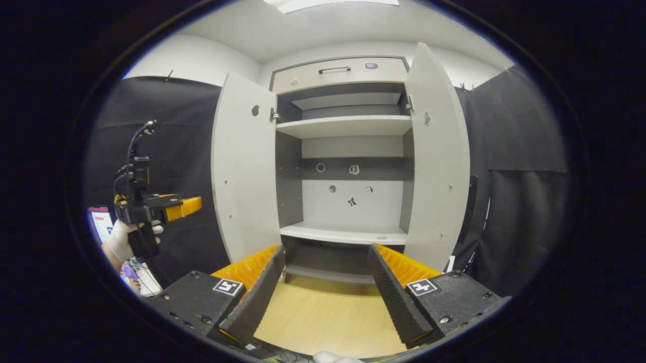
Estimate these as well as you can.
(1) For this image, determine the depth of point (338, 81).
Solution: around 43.2 cm
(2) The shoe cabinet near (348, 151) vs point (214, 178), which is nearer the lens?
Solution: point (214, 178)
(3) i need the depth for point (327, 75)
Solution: around 43.7 cm
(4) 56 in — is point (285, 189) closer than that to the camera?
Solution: yes
